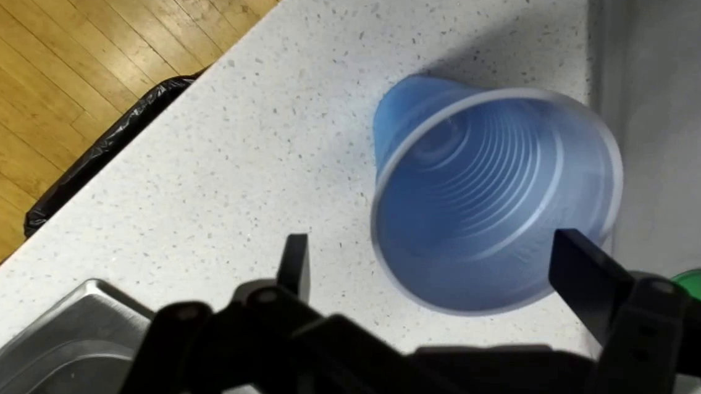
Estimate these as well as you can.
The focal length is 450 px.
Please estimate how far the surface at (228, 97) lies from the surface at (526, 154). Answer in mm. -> The real-world distance between the surface at (228, 97) and the surface at (526, 154) is approximately 160 millimeters.
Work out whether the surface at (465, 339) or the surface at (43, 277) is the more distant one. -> Between the surface at (465, 339) and the surface at (43, 277), the one lying at greater depth is the surface at (465, 339).
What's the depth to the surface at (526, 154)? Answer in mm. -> In this image, the depth of the surface at (526, 154) is roughly 213 millimeters.
